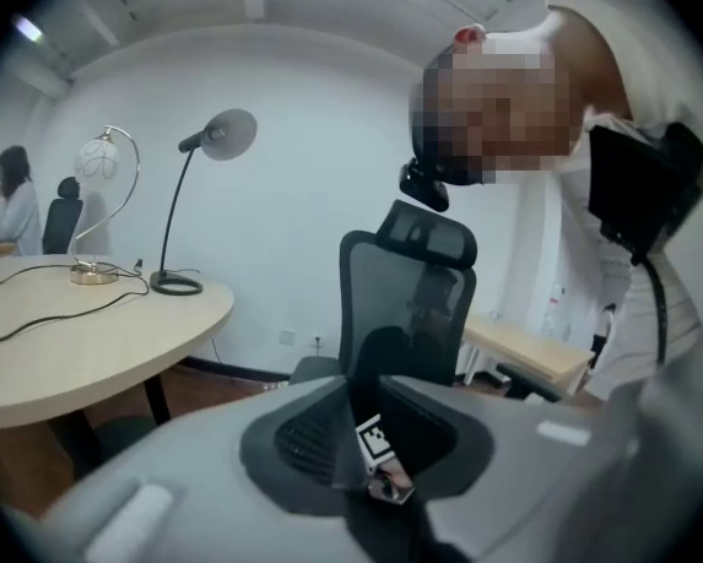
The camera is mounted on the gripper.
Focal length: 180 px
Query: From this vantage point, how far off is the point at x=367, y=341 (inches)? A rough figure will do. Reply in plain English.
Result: Measured from the camera, the point at x=367, y=341 is 19 inches away.
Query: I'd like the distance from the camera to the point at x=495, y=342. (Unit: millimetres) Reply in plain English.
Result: From the viewpoint of this photo, the point at x=495, y=342 is 538 millimetres away.
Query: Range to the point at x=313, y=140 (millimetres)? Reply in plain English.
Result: The camera sees the point at x=313, y=140 at a depth of 896 millimetres.
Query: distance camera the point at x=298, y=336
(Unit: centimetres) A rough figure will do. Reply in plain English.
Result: The distance between the lens and the point at x=298, y=336 is 102 centimetres.
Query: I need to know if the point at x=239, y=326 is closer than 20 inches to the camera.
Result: no
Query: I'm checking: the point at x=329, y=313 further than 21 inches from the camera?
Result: yes
